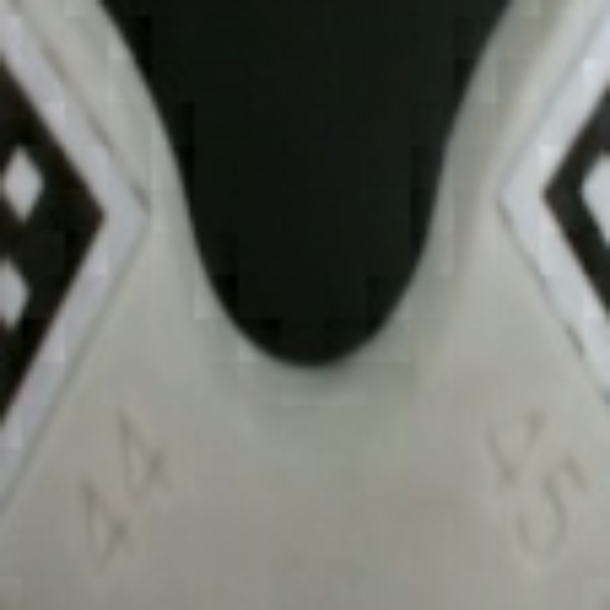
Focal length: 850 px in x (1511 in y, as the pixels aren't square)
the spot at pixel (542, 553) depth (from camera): 7.7 cm
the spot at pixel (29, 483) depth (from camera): 7.3 cm
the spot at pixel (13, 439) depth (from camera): 7.2 cm
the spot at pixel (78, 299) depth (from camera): 7.1 cm
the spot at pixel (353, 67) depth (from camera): 13.4 cm
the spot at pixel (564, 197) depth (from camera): 7.2 cm
